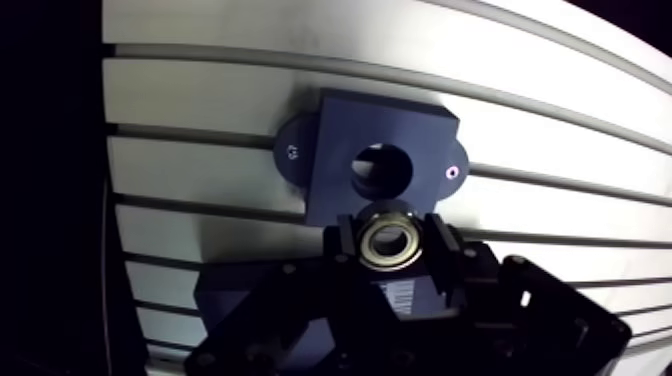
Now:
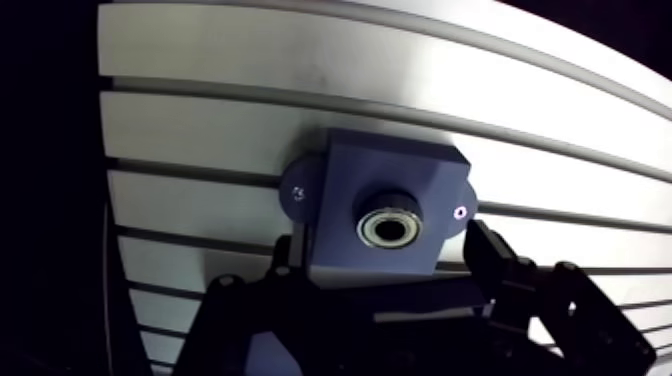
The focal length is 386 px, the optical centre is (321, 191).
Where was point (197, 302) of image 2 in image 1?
[195, 273]
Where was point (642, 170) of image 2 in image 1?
[634, 138]
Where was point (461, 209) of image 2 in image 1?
[453, 169]
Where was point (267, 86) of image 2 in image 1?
[262, 49]
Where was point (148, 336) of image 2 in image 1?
[144, 312]
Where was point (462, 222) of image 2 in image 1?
[454, 183]
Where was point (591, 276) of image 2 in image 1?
[589, 247]
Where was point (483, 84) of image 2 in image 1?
[470, 46]
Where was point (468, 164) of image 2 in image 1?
[456, 119]
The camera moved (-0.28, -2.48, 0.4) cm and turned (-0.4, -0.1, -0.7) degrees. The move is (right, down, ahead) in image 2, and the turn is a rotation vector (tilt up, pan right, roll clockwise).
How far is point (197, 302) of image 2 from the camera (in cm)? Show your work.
Match in image 1: (195, 273)
Lens distortion: too large to triangulate
Depth by eye ≈ 26.5 cm
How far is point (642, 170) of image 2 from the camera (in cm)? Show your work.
Match in image 1: (634, 138)
Lens distortion: too large to triangulate
Depth by eye ≈ 22.9 cm
